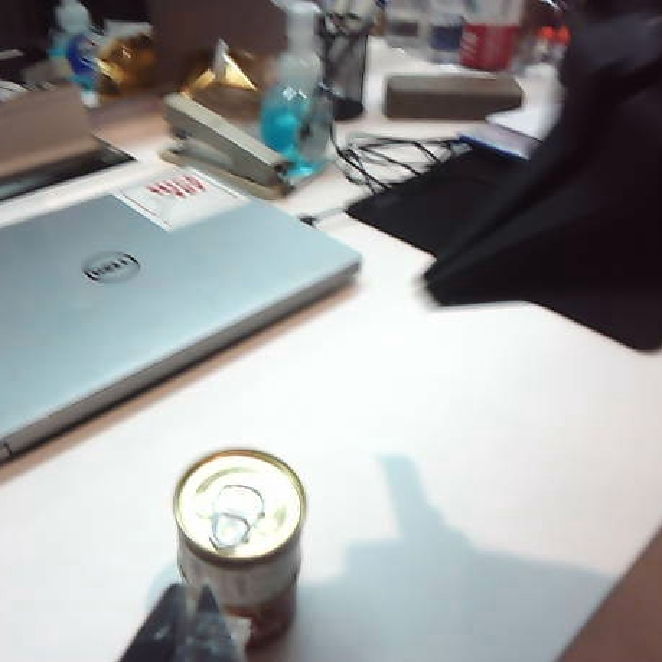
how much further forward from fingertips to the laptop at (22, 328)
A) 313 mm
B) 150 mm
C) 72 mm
A

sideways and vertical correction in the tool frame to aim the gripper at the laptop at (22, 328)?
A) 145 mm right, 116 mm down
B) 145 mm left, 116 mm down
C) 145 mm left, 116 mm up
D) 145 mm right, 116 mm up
B

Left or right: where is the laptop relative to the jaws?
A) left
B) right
A

